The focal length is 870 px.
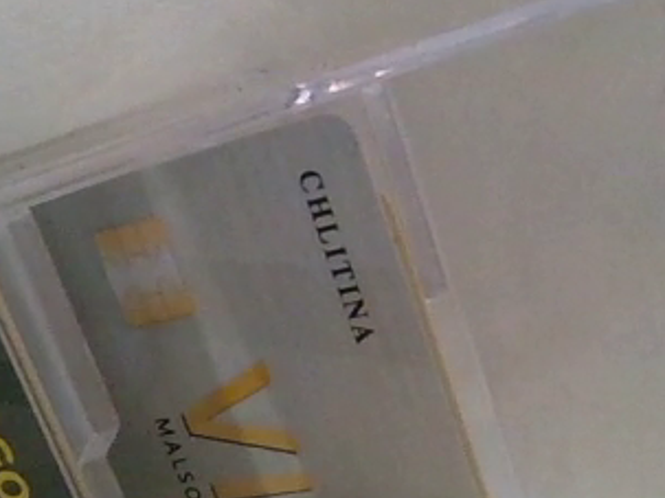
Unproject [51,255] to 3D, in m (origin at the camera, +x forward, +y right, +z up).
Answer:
(0.084, -0.027, -0.001)

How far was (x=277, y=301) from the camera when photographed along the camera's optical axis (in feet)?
0.27

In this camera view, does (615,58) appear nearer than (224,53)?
No

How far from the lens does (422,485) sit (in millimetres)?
87

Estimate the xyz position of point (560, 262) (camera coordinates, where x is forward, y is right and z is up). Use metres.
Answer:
(0.160, 0.043, -0.002)

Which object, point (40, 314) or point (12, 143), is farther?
point (12, 143)

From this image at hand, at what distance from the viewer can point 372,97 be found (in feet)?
0.47

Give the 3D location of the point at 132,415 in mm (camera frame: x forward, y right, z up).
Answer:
(86, -20, -16)

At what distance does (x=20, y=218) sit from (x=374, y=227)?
3.4cm

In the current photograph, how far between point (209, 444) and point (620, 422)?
0.361 ft

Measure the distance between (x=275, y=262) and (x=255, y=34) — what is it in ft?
0.21

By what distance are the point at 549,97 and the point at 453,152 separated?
0.02 metres

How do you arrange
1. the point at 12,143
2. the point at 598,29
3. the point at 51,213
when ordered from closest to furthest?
the point at 51,213
the point at 12,143
the point at 598,29

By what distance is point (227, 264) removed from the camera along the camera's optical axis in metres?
0.08

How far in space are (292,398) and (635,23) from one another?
11.6 cm

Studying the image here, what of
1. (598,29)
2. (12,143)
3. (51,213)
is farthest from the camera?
(598,29)

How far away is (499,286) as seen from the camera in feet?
0.51

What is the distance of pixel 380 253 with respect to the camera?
8.2cm

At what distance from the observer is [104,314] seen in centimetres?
8.4

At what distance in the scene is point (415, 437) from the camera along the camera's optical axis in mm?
86

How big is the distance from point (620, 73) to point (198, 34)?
0.08 meters

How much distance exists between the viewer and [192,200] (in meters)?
0.08
